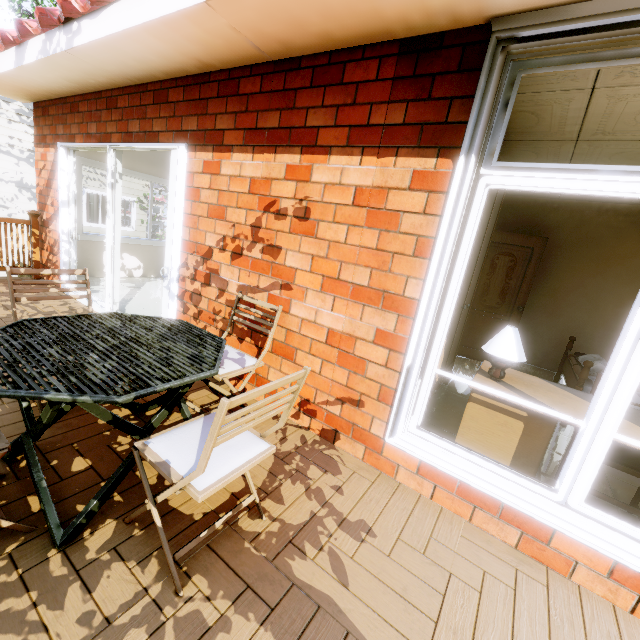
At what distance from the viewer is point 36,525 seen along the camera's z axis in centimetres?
149

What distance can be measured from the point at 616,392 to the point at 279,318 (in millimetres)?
2111

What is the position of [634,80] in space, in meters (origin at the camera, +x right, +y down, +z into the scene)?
(1.98, -1.51, 2.02)

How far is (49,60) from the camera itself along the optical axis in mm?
3160

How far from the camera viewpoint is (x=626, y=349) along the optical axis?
151 cm

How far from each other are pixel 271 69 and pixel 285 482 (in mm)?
2941

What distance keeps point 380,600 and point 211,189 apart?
3131 mm

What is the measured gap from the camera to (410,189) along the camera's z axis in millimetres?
1945

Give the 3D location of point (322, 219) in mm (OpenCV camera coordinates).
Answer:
(18, -725, 2309)

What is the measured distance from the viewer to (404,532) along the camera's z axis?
182 cm

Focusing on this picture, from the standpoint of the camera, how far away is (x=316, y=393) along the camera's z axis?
2.52 m

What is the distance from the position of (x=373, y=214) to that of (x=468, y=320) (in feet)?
12.9

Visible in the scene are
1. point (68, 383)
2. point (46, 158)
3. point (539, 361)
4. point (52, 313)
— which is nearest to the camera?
point (68, 383)

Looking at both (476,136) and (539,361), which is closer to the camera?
(476,136)

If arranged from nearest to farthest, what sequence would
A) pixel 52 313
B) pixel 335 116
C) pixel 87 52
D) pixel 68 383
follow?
pixel 68 383
pixel 335 116
pixel 87 52
pixel 52 313

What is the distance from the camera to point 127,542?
149cm

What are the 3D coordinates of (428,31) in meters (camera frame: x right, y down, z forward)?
(0.60, -1.60, 1.77)

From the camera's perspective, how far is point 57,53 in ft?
9.71

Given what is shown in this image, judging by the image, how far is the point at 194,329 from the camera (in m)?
2.24

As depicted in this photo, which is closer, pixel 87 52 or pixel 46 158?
pixel 87 52

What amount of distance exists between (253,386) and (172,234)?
69.7 inches

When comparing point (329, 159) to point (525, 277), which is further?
point (525, 277)

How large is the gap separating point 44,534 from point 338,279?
6.74 ft
